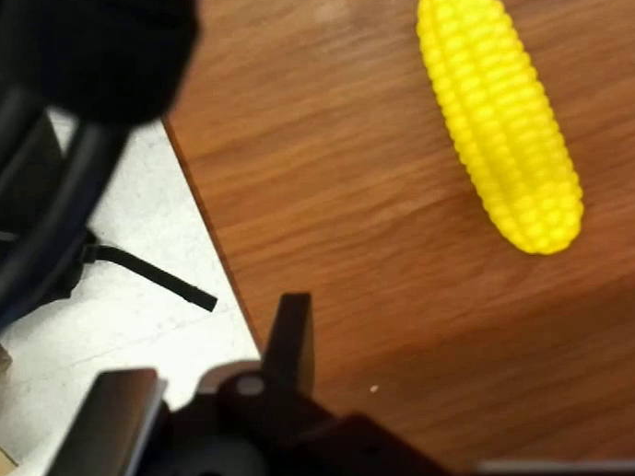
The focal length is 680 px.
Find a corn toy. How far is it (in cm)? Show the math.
Location: (500, 112)
Edges: (448, 130), (544, 92)
Span in the image = √((544 − 448)² + (130 − 92)²) = 103 px
True span ≈ 3.0 cm
Distance = focal length × true span ÷ span in the image = 680 × 3.0 ÷ 103 = 19.8 cm
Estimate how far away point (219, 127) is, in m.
0.240
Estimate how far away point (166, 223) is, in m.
1.075
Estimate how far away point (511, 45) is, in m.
0.200
